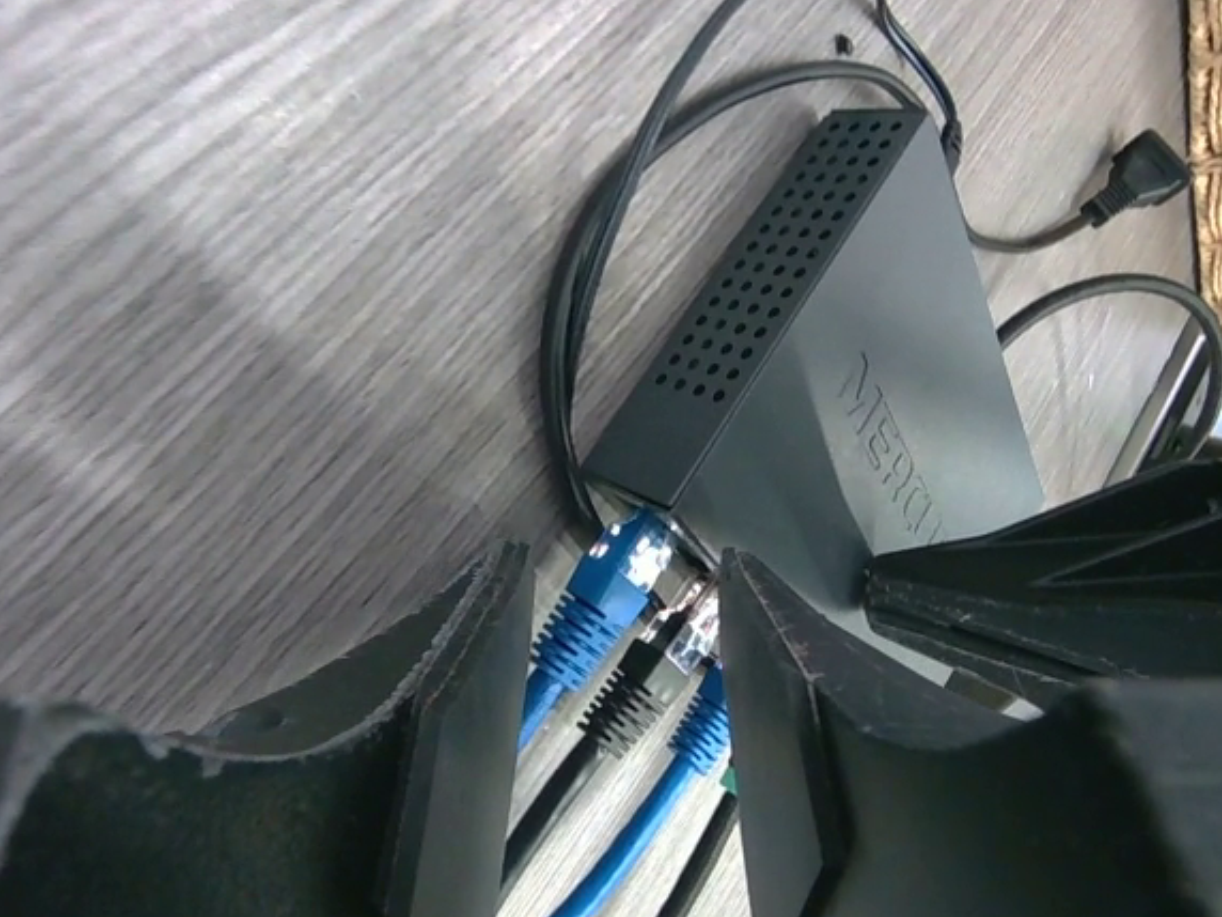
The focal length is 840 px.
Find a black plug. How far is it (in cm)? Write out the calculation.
Pixel: (1146, 176)
Opposite edges: (1094, 227), (1171, 150)
Apparent span = √((1171 - 1094)² + (227 - 150)²) = 109 px
True span ≈ 4.3 cm
Depth = focal length · true span / apparent span = 840 · 4.3 / 109 = 33.1 cm
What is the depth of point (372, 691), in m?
0.082
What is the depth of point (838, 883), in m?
0.066
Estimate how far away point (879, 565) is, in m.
0.197
